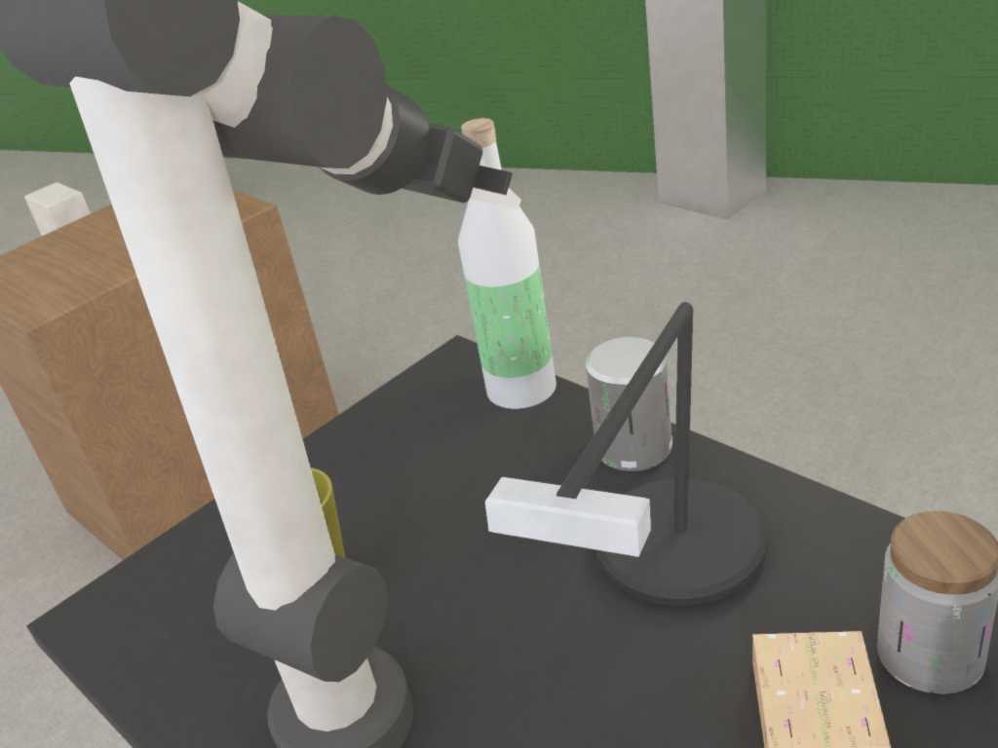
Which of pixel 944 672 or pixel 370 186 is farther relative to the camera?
pixel 944 672

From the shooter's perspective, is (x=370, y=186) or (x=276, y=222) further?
(x=276, y=222)

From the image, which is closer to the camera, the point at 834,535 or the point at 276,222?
the point at 834,535

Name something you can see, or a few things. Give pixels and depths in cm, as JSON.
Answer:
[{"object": "can", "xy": [648, 415], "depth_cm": 94.0}]

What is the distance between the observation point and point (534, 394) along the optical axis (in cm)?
108.3

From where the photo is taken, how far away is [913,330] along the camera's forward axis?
2461 mm

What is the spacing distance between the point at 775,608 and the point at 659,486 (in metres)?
0.16

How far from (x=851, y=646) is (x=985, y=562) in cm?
11.5

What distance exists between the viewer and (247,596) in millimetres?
687

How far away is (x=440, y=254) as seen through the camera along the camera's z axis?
3140 millimetres

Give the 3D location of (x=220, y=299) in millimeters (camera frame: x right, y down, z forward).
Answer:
(-150, -40, 557)

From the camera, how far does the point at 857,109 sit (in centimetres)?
301.2

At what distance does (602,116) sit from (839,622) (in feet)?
9.01

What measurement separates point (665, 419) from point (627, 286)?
1.90 m

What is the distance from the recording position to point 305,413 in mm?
2309

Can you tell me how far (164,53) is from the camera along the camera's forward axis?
47.6 cm

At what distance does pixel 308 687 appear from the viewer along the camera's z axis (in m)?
0.72

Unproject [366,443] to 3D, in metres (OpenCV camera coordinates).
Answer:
(-0.138, 0.073, 1.078)
